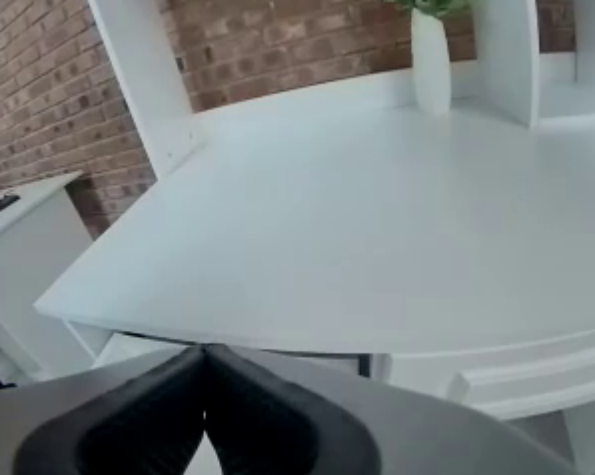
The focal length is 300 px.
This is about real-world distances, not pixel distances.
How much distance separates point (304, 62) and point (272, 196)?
0.447 m

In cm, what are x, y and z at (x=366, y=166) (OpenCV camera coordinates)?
(10.4, -10.2, 44.8)

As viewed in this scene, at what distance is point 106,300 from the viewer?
0.946 ft

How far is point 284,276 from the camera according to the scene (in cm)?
29.6

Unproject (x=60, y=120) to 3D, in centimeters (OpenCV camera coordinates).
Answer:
(-81.7, -40.4, 78.4)

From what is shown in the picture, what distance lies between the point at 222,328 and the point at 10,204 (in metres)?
1.067

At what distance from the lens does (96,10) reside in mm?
355

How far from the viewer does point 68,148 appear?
854mm

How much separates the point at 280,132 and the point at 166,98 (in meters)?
0.272

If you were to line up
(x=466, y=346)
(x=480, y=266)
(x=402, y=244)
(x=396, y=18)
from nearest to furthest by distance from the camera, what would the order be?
(x=466, y=346)
(x=480, y=266)
(x=402, y=244)
(x=396, y=18)

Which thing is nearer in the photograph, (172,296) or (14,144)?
(172,296)

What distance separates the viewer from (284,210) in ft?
1.273

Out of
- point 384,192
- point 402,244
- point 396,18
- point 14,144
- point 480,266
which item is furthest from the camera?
point 14,144

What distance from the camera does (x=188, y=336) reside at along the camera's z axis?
0.255 meters

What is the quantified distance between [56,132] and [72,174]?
17.5 cm

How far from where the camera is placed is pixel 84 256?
36.4 cm

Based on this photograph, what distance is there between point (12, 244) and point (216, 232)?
2.531ft

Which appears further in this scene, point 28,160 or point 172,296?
point 28,160

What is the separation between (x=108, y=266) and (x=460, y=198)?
1.439ft

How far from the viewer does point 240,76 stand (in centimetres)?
69.9

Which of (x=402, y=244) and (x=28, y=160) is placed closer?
(x=402, y=244)

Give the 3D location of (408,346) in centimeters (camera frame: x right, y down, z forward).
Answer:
(8.3, 7.9, 22.3)

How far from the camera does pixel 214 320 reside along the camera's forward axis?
26.0cm
